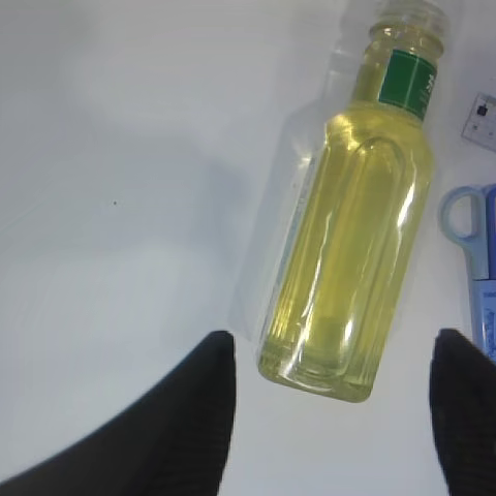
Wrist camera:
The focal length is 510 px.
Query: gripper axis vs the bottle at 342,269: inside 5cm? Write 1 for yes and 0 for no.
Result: 1
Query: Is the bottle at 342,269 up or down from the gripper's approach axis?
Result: down
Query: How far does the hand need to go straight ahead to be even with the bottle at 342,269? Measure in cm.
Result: ~11.9cm
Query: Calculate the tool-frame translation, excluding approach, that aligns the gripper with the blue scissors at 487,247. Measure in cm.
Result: 9.3cm right, 4.4cm down
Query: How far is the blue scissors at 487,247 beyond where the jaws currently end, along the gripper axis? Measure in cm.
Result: ~17.7cm
